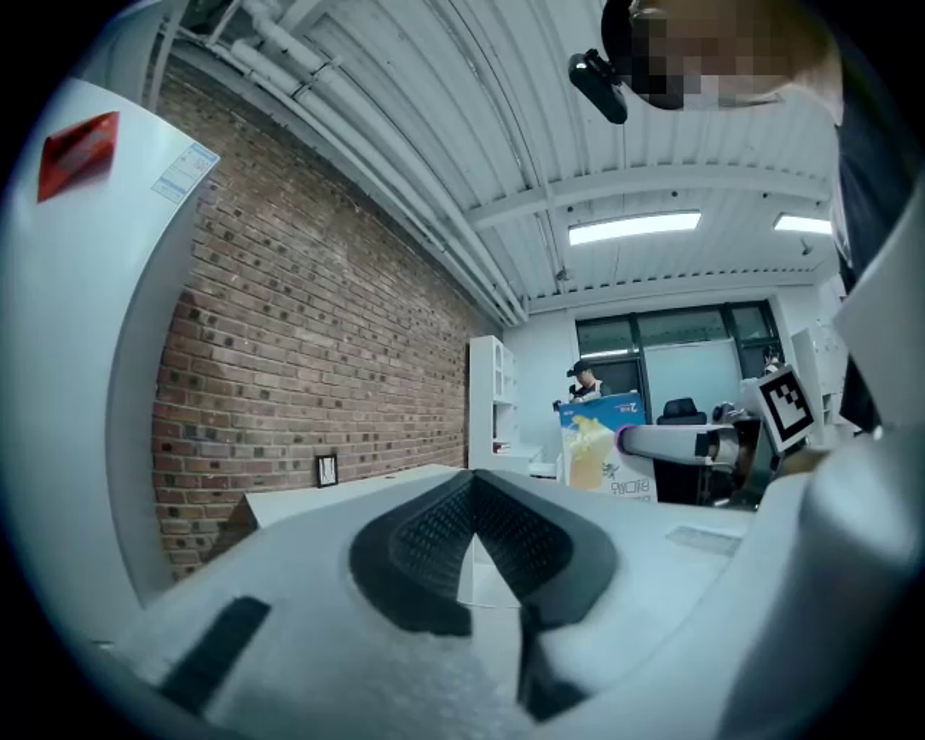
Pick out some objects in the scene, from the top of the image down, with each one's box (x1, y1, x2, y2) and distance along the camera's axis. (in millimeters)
- white shelf cabinet: [468, 335, 549, 476]; 2154 mm
- blue yellow poster board: [559, 393, 658, 502]; 191 mm

